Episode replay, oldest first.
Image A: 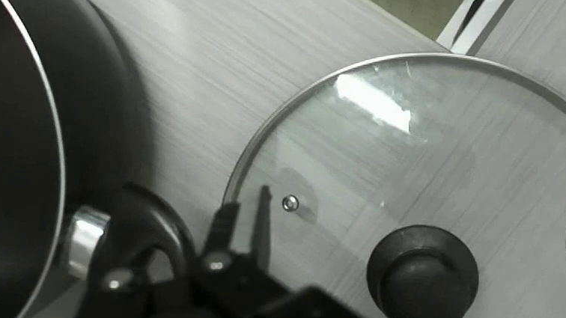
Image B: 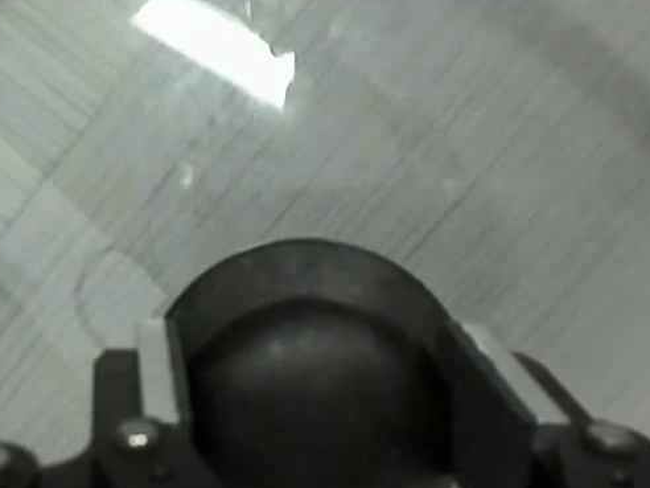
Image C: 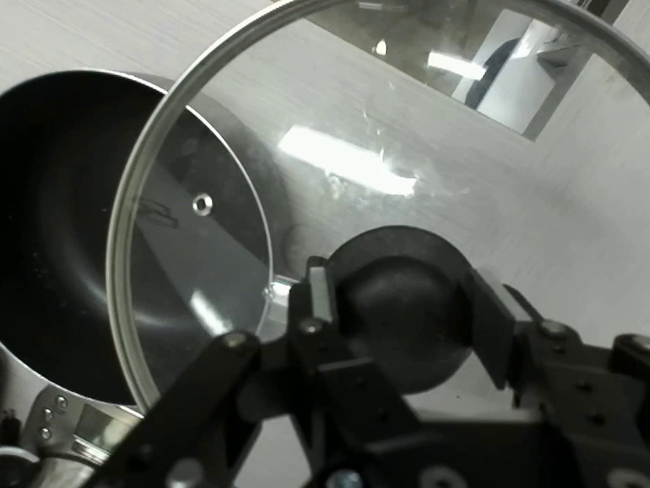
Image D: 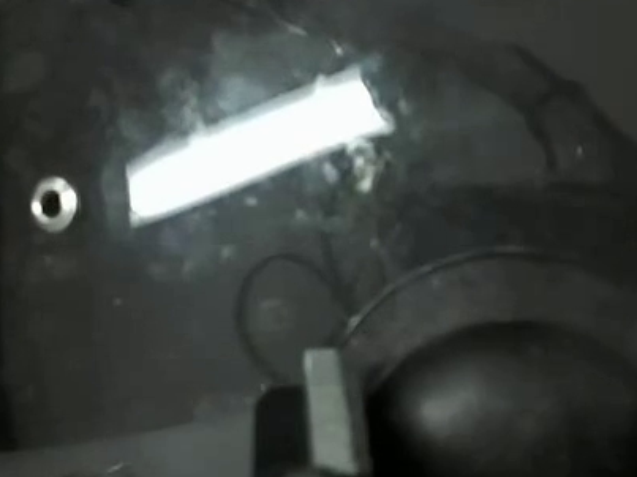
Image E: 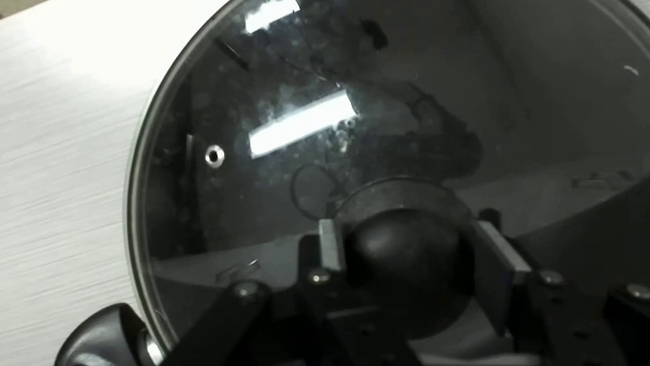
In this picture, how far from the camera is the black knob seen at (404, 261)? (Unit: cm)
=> 14.8 centimetres
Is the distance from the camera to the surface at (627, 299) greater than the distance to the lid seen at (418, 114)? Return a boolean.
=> false
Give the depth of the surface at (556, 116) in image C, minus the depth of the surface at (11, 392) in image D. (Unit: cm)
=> 17.0 centimetres
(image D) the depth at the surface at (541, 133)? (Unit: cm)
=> 18.4 centimetres
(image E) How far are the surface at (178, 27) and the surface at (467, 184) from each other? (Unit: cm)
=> 21.5 centimetres
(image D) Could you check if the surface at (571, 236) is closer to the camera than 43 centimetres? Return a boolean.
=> true
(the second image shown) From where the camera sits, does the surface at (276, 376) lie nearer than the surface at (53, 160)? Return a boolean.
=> true
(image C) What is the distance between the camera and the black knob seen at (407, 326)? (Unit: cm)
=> 15.5 centimetres
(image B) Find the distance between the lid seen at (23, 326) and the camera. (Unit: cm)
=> 22.5 centimetres
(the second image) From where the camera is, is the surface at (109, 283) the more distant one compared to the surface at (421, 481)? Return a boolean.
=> true
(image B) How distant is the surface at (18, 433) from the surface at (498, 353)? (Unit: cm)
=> 12.5 centimetres
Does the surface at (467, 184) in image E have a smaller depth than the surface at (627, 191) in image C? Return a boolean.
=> true
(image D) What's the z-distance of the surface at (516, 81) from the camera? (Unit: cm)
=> 18.5 centimetres
